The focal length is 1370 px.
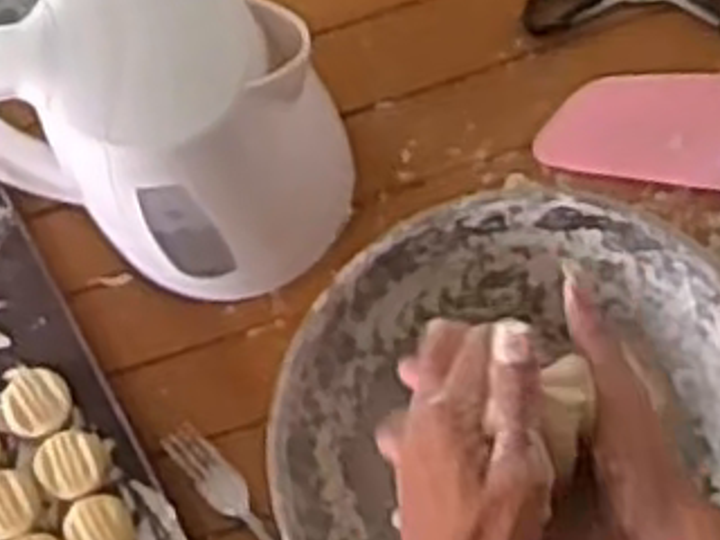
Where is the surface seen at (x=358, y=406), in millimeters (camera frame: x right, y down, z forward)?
(0, 77, 775)

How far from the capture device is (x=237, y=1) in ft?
2.164

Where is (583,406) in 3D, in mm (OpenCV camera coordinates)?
(99, 61, 601)

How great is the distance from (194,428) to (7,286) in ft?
0.472

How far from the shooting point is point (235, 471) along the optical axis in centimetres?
80.3

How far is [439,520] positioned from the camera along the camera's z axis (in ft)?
1.907

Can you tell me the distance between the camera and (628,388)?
1.959 feet

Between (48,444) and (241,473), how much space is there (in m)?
0.115

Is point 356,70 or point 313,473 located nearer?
point 313,473

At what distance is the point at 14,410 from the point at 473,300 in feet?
0.918

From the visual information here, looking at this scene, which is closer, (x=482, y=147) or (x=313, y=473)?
(x=313, y=473)

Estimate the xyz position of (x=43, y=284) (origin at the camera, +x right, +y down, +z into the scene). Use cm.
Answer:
(-18.8, 0.9, 83.1)

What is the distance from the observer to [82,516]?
2.612ft

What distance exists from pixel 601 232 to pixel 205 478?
0.271m

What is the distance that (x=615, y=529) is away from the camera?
601 millimetres

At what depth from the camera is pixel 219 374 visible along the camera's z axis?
828 millimetres

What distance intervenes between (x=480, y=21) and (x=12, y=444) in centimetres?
38.5

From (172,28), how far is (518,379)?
0.233 m

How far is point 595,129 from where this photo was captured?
833 millimetres

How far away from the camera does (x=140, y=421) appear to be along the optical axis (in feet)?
2.683
